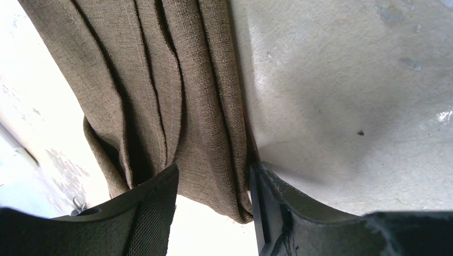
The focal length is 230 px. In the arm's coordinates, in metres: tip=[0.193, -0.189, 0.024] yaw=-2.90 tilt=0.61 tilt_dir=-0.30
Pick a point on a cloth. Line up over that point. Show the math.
Cloth: pixel (142, 52)
Spot straight below the gripper: (217, 168)
Error right in the picture ≈ -0.058 m
Error up in the picture ≈ 0.067 m
Picture right, in the arm's axes = (cos(yaw), sin(yaw)) = (cos(-2.90), sin(-2.90)) = (-0.971, -0.239)
Picture up, in the arm's axes = (-sin(yaw), cos(yaw)) = (0.239, -0.971)
Move = error right * picture right + error up * picture up = -0.058 * (-0.971, -0.239) + 0.067 * (0.239, -0.971) = (0.072, -0.051) m
Goal = tip + move = (0.193, -0.189) + (0.072, -0.051) = (0.265, -0.240) m
Distance to move = sqrt(0.072^2 + (-0.051)^2) = 0.088 m
Lined up before moving (within 0.02 m)? 0.088 >= 0.02, so no
